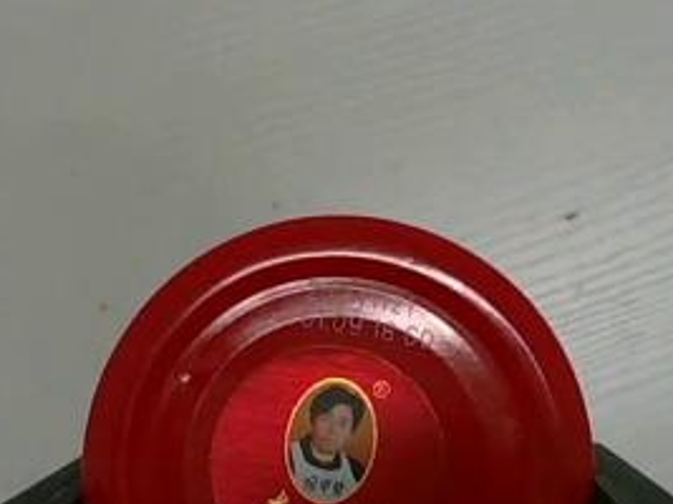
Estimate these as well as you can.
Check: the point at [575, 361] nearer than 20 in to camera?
Yes.

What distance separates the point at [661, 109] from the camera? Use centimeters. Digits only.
27.3

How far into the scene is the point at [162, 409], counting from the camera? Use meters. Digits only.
0.127

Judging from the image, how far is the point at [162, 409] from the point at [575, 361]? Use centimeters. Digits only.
15.7

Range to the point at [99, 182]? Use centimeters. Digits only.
27.5

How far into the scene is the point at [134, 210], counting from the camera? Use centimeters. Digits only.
27.3

